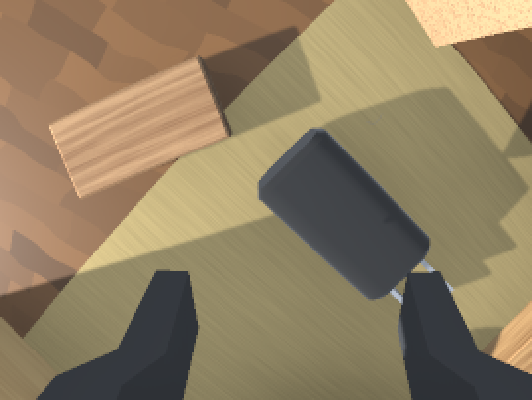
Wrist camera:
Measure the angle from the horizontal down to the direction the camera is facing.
around 77 degrees

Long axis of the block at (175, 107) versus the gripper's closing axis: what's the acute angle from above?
around 22 degrees

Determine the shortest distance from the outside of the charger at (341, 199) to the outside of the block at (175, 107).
around 1.5 centimetres

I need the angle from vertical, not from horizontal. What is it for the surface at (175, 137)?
around 90 degrees

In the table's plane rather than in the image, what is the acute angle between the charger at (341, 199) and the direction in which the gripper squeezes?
around 45 degrees

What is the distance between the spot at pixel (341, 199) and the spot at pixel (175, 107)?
around 5.0 centimetres

